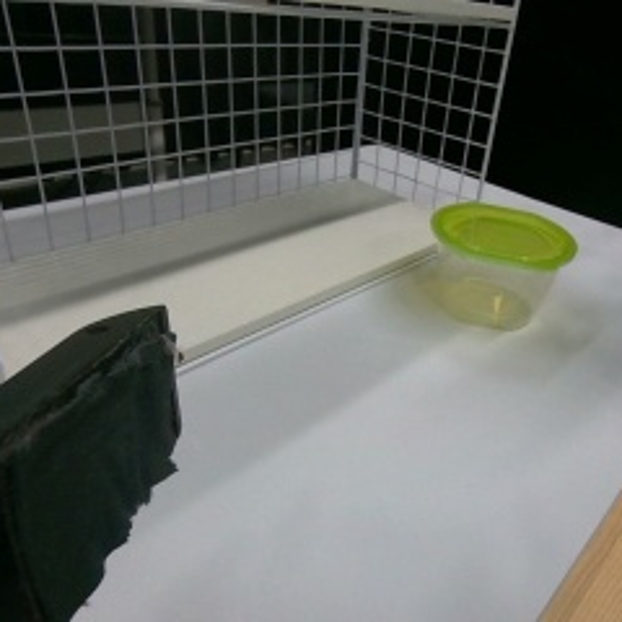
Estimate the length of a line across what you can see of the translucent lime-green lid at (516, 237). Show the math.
Actual size ≈ 10.2 cm
Edge pixels: (433, 220), (577, 250)
Size in pixels = sqrt((577 - 433)^2 + (250 - 220)^2) = 147 px
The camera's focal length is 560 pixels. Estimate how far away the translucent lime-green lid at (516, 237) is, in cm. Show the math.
Depth = focal length * actual size / size in pixels = 560 * 10.2 / 147 = 38.9 cm
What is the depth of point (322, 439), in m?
0.29
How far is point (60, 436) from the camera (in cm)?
6.1
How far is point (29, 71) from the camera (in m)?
0.50
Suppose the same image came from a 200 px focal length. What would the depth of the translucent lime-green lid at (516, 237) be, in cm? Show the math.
Depth = focal length * actual size / size in pixels = 200 * 10.2 / 147 = 13.9 cm
